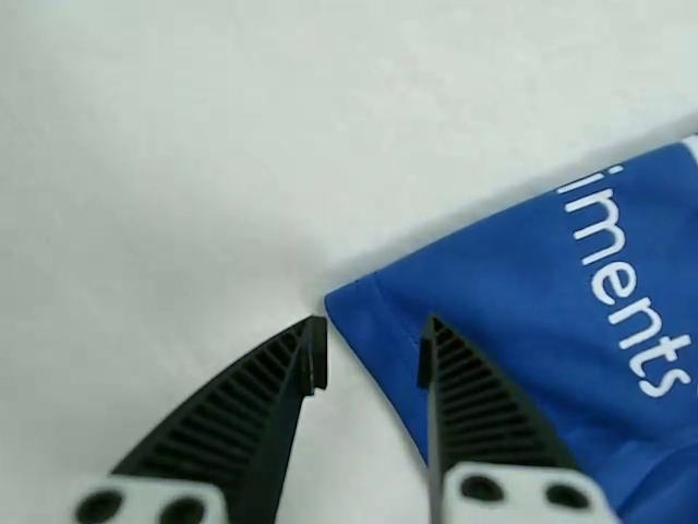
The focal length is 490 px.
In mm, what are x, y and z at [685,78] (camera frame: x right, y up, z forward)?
(96, 52, 141)

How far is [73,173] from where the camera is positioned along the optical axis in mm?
154

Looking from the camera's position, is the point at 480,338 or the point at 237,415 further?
the point at 480,338

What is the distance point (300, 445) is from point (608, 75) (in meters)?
0.159

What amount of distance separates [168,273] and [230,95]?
0.062 meters

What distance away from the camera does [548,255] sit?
153 mm

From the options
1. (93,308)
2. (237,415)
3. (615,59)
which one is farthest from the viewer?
(93,308)

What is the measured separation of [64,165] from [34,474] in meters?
0.126

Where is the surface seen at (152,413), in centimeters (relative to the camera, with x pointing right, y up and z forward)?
(-7.3, -5.6, 18.3)

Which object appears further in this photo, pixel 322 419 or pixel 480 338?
pixel 322 419

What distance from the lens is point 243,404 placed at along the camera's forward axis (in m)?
0.099

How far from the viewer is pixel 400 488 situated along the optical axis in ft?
0.627

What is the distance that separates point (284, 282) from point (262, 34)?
7.5 centimetres

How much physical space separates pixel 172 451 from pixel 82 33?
0.121m

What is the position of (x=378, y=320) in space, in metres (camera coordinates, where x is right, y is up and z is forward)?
(0.010, -0.019, 0.161)

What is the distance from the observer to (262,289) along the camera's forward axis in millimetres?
166

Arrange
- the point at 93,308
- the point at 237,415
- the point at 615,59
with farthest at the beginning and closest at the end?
the point at 93,308, the point at 615,59, the point at 237,415

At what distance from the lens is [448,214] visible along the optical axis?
15.5cm

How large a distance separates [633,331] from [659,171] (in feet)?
0.163

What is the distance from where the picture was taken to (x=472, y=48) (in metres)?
0.140

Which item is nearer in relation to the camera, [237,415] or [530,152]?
[237,415]

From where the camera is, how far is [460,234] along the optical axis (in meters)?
0.154

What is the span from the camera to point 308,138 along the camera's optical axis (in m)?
0.149
